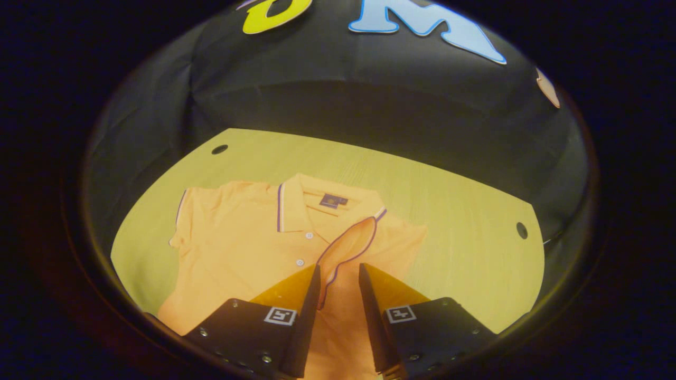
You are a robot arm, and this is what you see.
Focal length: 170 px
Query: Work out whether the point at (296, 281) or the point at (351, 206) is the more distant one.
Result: the point at (351, 206)
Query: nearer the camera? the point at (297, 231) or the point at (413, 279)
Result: the point at (413, 279)
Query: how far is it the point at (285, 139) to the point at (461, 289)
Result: 21.8 in
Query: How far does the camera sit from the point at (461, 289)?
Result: 6.1 in
